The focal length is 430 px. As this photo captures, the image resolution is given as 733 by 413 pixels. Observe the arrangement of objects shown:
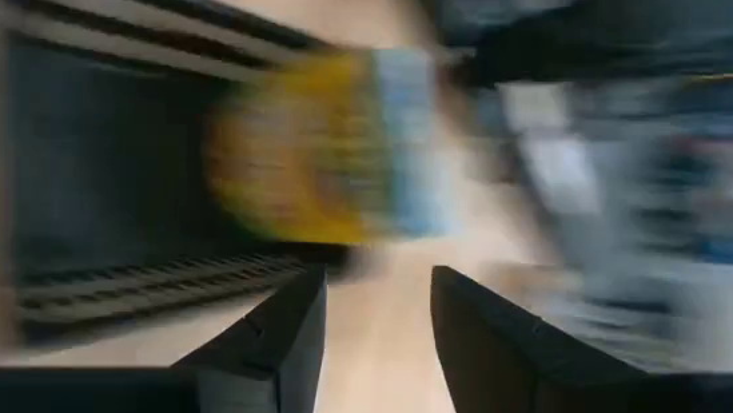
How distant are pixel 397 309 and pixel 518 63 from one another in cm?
23.3

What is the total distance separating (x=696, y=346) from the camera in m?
0.376

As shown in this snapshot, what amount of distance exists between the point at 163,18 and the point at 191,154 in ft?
0.208

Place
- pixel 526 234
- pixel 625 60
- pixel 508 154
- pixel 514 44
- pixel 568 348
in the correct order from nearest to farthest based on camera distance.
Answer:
pixel 568 348, pixel 625 60, pixel 514 44, pixel 508 154, pixel 526 234

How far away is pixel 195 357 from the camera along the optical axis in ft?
0.201

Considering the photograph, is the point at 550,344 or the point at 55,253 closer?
the point at 550,344

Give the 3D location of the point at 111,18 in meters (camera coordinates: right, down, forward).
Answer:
(-0.108, -0.080, 0.177)

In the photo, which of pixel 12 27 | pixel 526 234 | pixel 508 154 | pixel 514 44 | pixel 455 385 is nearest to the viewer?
pixel 455 385

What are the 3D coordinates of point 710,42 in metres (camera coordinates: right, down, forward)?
(0.259, -0.124, 0.335)

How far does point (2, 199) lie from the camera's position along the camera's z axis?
0.481ft

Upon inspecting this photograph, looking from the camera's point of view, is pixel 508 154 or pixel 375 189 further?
pixel 508 154

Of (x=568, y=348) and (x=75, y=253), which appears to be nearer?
(x=568, y=348)

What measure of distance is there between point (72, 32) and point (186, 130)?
0.059 metres

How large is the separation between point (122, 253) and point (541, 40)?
34.5cm

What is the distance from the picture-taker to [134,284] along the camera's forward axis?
0.184 m

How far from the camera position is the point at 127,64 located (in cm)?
18.2

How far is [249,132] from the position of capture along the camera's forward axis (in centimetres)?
20.6

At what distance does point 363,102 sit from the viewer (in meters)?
0.165

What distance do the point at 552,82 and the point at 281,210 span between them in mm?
282

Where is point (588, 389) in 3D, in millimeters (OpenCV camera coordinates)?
(26, 21, 52)

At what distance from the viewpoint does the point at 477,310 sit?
0.081 m

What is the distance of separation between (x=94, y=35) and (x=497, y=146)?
16.30 inches

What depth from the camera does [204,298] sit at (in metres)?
0.211
